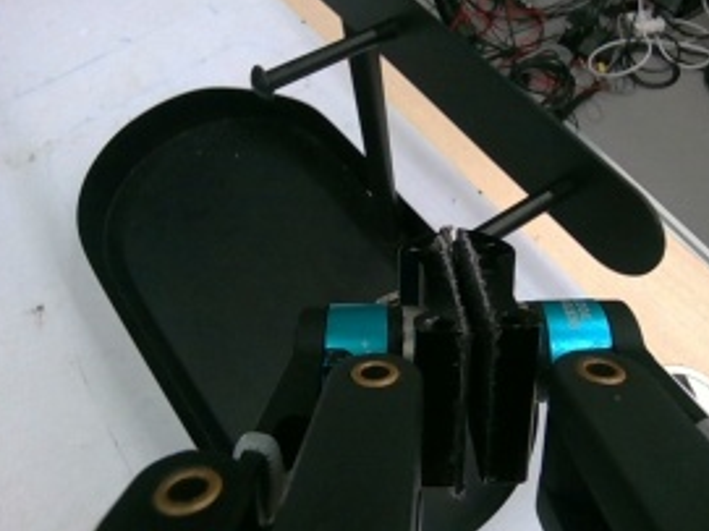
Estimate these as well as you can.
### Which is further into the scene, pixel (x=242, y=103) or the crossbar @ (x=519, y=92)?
pixel (x=242, y=103)

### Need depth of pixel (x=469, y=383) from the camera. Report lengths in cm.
8.5 centimeters

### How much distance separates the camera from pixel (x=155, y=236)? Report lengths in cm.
34.1 centimeters

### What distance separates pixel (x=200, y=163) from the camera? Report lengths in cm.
36.4 centimeters

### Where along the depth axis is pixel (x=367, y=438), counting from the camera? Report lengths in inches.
2.4 inches

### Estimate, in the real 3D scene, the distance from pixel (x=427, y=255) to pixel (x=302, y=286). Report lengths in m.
0.214 meters

